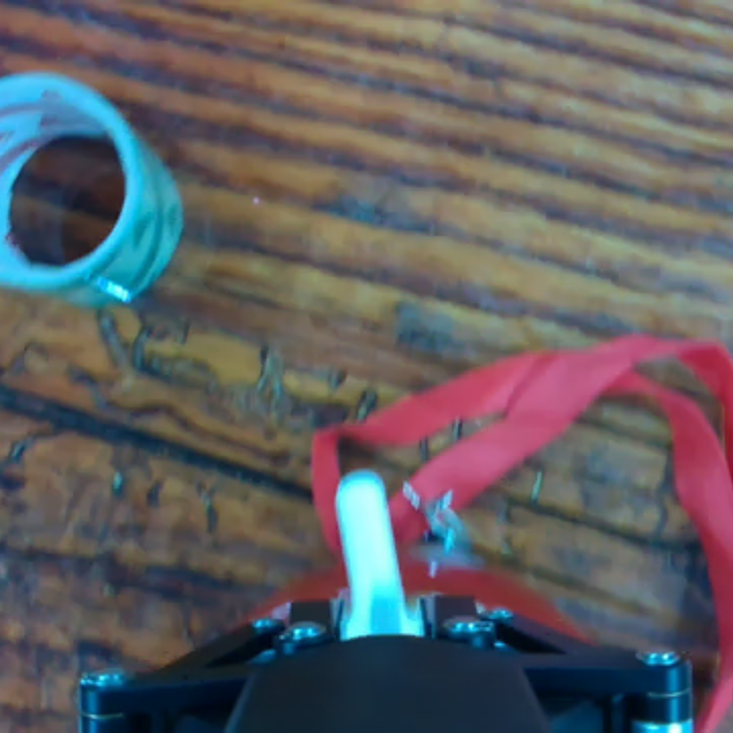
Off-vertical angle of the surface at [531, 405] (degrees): 65°
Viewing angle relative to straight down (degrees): 5°
